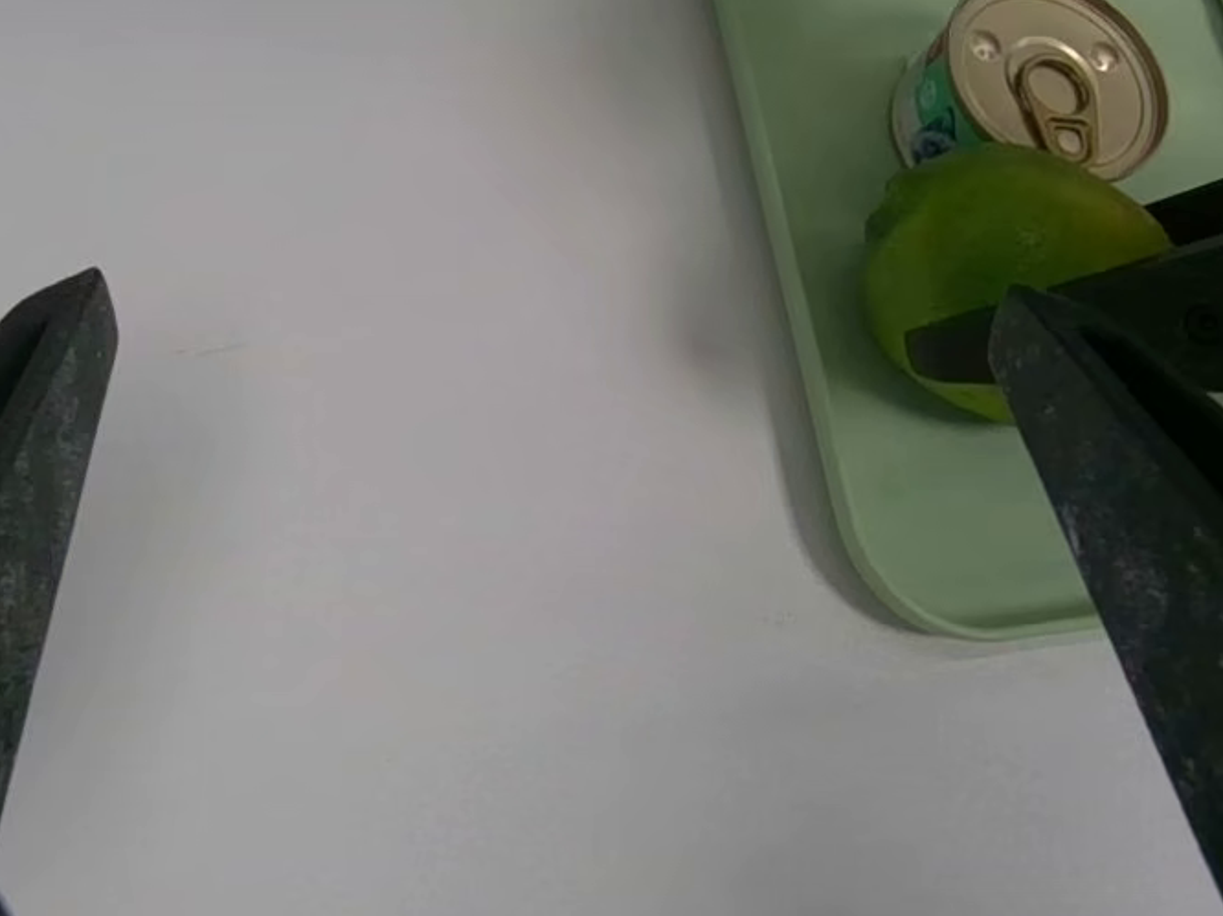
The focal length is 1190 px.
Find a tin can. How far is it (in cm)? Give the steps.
Pixel: (1034, 76)
Opposite edges: (910, 65), (1165, 83)
Size in the image = sqrt((1165 - 910)**2 + (83 - 65)**2) = 256 px
Physical size ~ 7.2 cm
Distance from the camera = focal length * physical size / size in the image = 1190 * 7.2 / 256 = 33.5 cm
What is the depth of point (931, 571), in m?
0.301
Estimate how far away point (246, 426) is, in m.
0.282
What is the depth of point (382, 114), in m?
0.319
